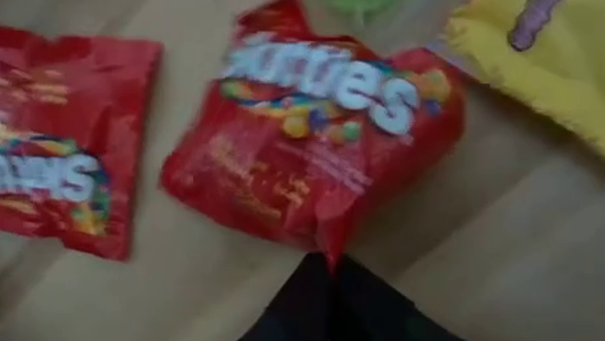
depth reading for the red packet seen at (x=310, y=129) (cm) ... 9.4
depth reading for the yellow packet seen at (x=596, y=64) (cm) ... 9.6
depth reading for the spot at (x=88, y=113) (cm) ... 13.1
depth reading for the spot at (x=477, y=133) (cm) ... 11.0
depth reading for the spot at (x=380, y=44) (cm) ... 11.8
